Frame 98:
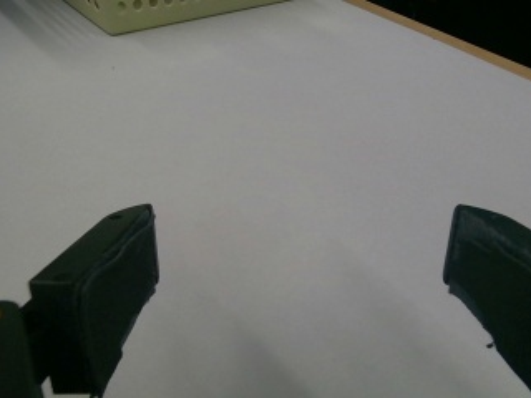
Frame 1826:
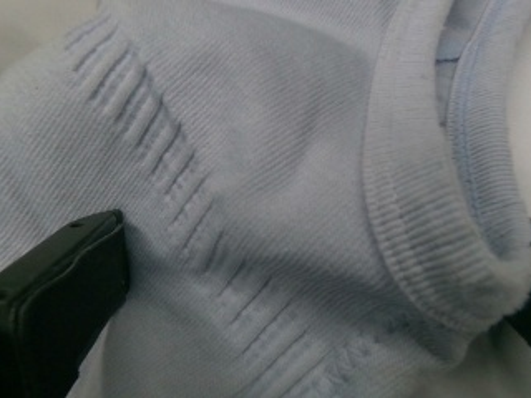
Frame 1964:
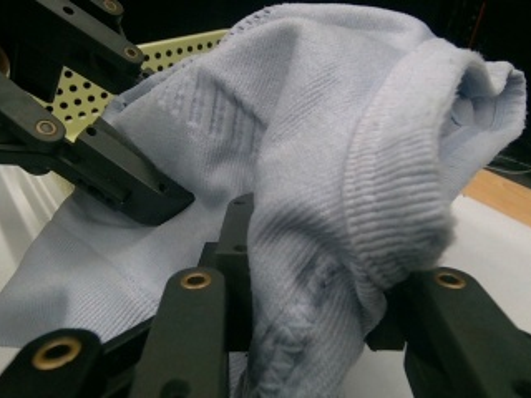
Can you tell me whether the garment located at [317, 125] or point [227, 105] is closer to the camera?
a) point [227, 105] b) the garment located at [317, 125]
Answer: b) the garment located at [317, 125]
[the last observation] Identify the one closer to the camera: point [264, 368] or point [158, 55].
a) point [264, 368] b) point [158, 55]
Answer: a) point [264, 368]
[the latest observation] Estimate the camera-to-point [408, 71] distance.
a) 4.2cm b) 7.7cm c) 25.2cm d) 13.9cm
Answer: b) 7.7cm
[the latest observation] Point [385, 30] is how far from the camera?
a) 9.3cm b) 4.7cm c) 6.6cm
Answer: a) 9.3cm
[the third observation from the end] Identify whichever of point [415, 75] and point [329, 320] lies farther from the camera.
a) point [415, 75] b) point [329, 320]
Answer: a) point [415, 75]
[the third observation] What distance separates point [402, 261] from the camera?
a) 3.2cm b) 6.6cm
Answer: b) 6.6cm
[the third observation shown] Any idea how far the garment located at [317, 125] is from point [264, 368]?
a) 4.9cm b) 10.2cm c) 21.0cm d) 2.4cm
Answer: a) 4.9cm
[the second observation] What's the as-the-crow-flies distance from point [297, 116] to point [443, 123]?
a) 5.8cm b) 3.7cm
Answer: b) 3.7cm
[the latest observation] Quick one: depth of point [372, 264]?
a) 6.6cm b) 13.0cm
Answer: a) 6.6cm
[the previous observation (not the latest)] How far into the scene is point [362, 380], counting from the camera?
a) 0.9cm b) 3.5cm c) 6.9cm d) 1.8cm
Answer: c) 6.9cm
